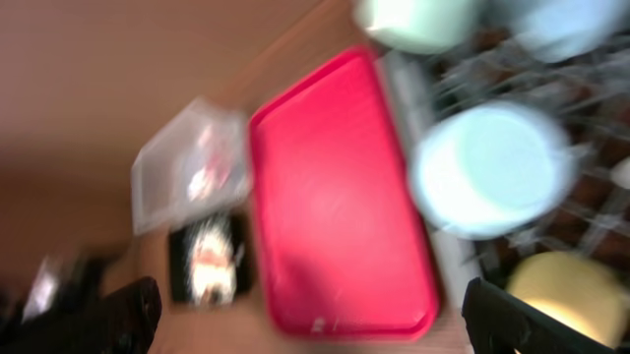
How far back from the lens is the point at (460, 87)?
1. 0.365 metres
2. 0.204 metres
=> 1
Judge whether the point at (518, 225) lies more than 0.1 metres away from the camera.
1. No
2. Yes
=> 2
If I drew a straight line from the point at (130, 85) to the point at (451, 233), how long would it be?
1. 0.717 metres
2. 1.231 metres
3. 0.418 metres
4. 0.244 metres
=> 1
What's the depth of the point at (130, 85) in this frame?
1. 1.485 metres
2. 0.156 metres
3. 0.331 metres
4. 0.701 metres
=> 4
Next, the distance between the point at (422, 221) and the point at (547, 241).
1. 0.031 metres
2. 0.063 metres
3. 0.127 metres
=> 3
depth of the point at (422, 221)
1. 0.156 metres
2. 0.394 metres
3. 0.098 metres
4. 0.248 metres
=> 2
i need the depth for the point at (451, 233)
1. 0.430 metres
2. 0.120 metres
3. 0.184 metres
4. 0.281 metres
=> 4
